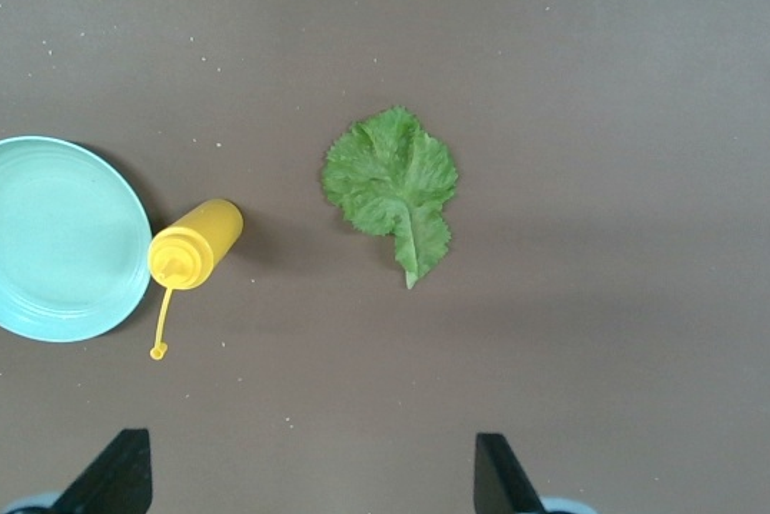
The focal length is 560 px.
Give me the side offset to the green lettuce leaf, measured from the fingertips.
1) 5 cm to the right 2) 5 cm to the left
1
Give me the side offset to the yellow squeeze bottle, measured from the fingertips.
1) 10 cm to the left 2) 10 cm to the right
1
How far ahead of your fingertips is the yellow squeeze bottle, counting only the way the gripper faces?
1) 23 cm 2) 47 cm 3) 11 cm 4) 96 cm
1
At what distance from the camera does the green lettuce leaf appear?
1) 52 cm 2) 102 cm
1
